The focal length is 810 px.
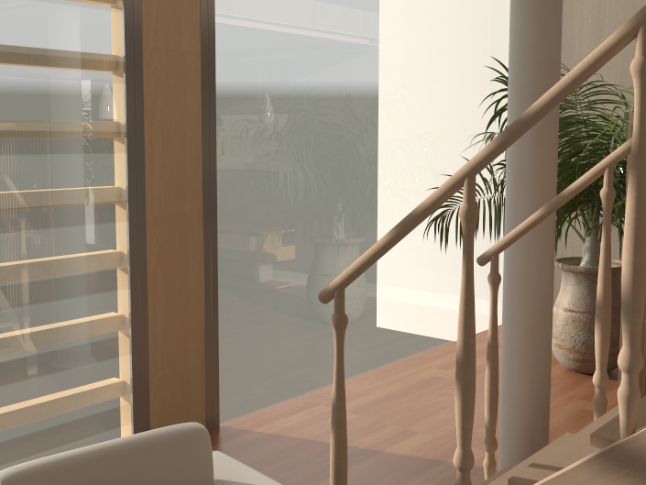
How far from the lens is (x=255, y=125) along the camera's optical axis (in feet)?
14.5

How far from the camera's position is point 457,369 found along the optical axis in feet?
6.87

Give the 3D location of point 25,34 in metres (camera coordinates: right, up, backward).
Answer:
(-1.23, 0.86, -3.34)

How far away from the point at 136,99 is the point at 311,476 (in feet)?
6.31

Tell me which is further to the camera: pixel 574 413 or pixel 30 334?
pixel 574 413

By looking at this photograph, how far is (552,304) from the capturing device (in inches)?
130

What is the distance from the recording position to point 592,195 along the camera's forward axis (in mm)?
5264

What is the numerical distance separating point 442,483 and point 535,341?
86 cm

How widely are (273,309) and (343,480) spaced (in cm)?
230

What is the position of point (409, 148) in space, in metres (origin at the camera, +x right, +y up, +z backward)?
(0.59, 0.64, -5.56)

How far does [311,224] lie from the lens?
485 cm

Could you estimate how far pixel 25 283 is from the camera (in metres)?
3.44

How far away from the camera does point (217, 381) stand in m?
4.35

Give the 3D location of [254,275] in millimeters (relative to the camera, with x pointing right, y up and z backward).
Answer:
(-381, -182, -4511)

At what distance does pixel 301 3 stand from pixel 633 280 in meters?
3.28

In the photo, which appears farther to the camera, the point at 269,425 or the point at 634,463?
the point at 269,425

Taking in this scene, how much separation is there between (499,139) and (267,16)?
275cm

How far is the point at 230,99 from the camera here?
14.0 feet

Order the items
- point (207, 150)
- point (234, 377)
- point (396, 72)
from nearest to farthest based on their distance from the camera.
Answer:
point (207, 150)
point (234, 377)
point (396, 72)

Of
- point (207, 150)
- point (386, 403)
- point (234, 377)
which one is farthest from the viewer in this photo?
point (386, 403)

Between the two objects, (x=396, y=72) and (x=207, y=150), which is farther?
(x=396, y=72)

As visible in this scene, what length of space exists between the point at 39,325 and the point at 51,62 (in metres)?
1.12

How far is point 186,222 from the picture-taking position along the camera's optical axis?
409 centimetres
